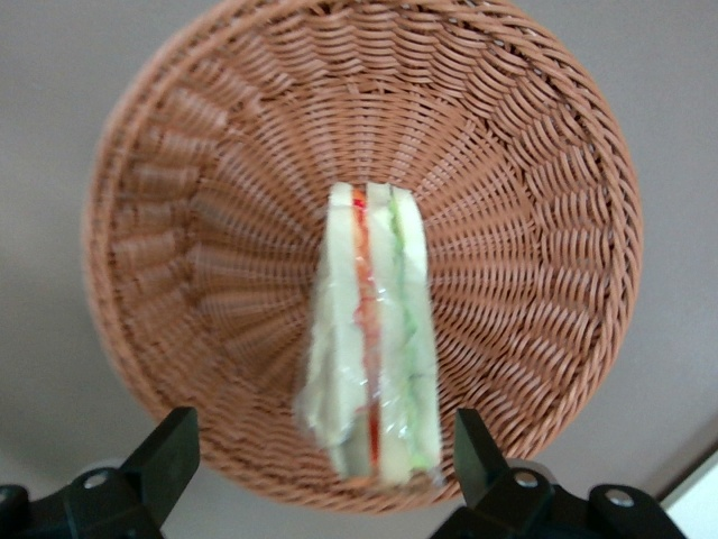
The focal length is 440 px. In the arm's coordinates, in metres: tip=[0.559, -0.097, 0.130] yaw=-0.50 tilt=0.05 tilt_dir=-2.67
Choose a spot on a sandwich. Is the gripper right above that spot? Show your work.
Sandwich: pixel (371, 359)
Spot straight below the gripper: (332, 397)
Gap right in the picture ≈ 0.016 m
Gap up in the picture ≈ 0.014 m
Picture right, in the arm's axes = (cos(yaw), sin(yaw)) = (cos(-0.50), sin(-0.50)) = (0.878, -0.479)
Picture up, in the arm's axes = (-sin(yaw), cos(yaw)) = (0.479, 0.878)
Move = gap right × picture right + gap up × picture up = 0.016 × (0.878, -0.479) + 0.014 × (0.479, 0.878) = (0.021, 0.005) m
Goal = tip + move = (0.559, -0.097) + (0.021, 0.005) = (0.580, -0.092) m
Distance to move = √(0.021² + 0.005²) = 0.022 m
Lined up (within 0.02 m)? 0.022 ≥ 0.02, so no
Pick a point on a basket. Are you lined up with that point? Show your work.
Basket: pixel (516, 168)
Spot straight below the gripper: (332, 397)
Gap right in the picture ≈ 0.103 m
Gap up in the picture ≈ 0.091 m
Picture right, in the arm's axes = (cos(yaw), sin(yaw)) = (cos(-0.50), sin(-0.50)) = (0.878, -0.479)
Picture up, in the arm's axes = (-sin(yaw), cos(yaw)) = (0.479, 0.878)
Move = gap right × picture right + gap up × picture up = 0.103 × (0.878, -0.479) + 0.091 × (0.479, 0.878) = (0.134, 0.031) m
Goal = tip + move = (0.559, -0.097) + (0.134, 0.031) = (0.693, -0.066) m
Distance to move = √(0.134² + 0.031²) = 0.138 m
Lined up (within 0.02 m)? 0.138 ≥ 0.02, so no
